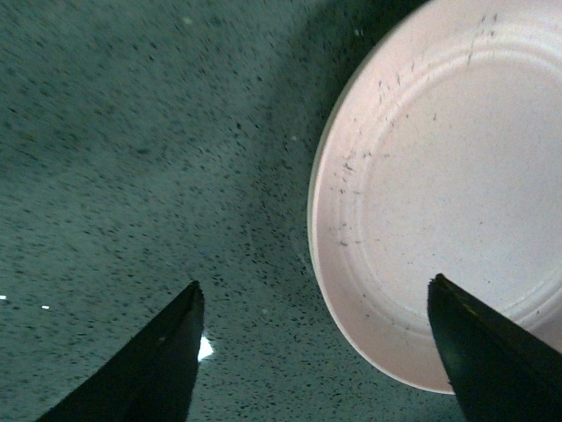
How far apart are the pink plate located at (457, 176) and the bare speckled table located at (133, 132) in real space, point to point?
~18.1 cm
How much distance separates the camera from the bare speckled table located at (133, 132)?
~17.7 cm
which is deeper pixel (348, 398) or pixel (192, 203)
pixel (348, 398)
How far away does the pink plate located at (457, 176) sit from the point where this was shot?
~20.3 cm
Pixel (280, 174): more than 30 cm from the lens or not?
no
